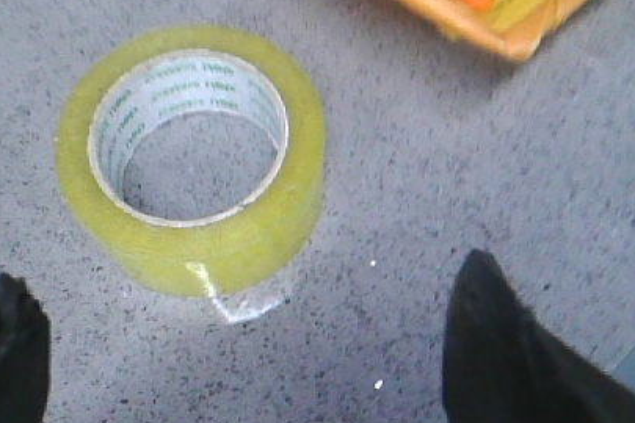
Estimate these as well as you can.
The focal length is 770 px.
Is the tape too wide for the fingers, given they open to 20 cm? (Y/N) N
Say right or left: which way should the tape move to be centred horizontally in this photo? right
